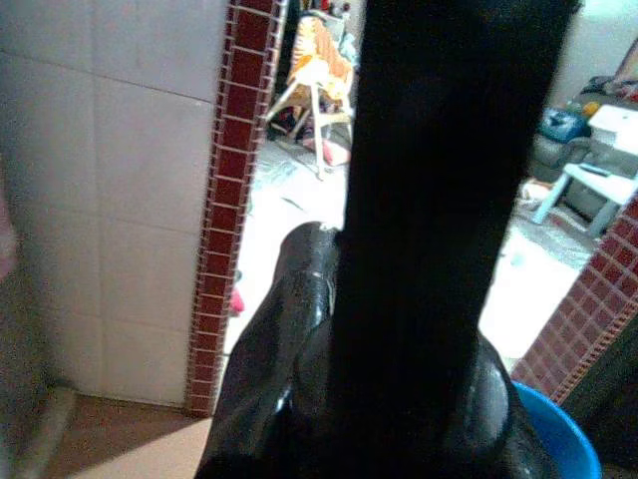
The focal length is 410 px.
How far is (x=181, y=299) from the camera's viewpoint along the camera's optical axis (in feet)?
2.65

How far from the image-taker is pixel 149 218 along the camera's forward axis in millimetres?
719

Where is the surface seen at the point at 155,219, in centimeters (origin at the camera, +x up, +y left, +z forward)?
(3.1, 29.5, 72.0)

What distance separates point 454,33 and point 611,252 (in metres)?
1.15

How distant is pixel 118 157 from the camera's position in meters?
0.67

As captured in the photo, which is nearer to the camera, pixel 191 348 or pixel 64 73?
pixel 64 73

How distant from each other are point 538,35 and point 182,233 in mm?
738

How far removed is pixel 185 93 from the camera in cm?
61.1

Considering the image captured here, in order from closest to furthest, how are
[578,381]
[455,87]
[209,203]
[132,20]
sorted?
[455,87], [132,20], [209,203], [578,381]

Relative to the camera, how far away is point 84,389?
0.95 metres

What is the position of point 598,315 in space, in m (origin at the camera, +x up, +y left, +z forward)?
(-0.190, -0.665, 0.976)

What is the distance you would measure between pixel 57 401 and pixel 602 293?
4.136 feet

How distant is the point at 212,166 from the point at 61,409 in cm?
63.8

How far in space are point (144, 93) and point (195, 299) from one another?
0.39m

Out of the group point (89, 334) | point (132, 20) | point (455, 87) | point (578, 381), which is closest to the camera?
point (455, 87)

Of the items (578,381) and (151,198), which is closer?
(151,198)

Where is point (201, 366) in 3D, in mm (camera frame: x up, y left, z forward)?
(-286, 265, 897)

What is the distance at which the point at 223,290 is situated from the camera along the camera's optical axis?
0.79 meters

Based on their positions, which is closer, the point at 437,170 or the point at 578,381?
the point at 437,170

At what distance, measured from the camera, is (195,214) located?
0.71 metres

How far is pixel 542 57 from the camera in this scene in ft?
0.16

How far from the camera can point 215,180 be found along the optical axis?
0.68m

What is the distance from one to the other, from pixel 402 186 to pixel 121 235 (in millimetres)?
781
